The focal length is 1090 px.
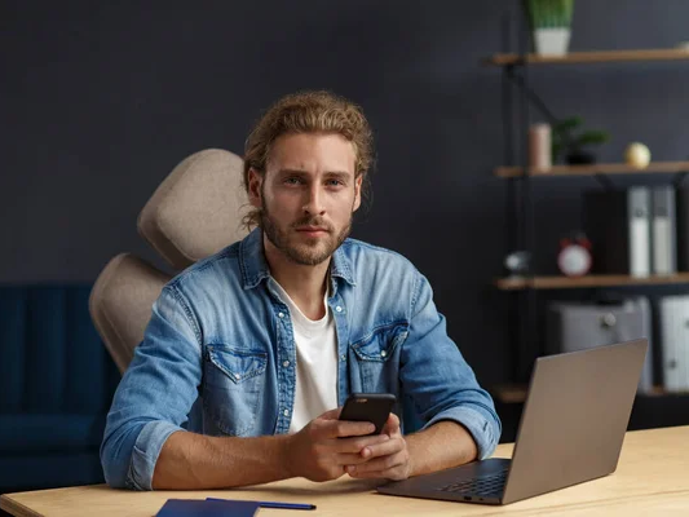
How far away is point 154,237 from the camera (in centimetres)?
240

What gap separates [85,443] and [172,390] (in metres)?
2.18

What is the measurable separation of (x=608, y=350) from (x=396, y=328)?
60 centimetres

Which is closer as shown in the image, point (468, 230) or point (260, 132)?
point (260, 132)

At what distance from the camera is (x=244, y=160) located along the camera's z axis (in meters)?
2.07

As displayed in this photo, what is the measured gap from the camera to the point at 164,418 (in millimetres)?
1684

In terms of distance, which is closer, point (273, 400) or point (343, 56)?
point (273, 400)

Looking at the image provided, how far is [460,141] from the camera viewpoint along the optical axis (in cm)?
476

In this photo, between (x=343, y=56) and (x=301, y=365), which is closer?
(x=301, y=365)

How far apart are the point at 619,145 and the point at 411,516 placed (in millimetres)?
3721

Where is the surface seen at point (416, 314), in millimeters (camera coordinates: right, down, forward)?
(135, 105, 2043)

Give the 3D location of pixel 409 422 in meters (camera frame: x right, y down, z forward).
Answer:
(0.13, 0.34, 2.27)

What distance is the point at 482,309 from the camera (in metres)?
4.78

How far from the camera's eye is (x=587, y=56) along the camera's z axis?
434 cm

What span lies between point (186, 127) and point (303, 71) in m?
0.56

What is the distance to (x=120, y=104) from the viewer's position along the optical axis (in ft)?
15.4

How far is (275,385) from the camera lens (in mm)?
1930

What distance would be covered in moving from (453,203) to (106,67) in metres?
1.61

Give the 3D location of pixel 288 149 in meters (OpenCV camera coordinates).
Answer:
(-0.10, -0.19, 1.91)

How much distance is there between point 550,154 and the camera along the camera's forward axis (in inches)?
175

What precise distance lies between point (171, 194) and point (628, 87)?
2.96 meters
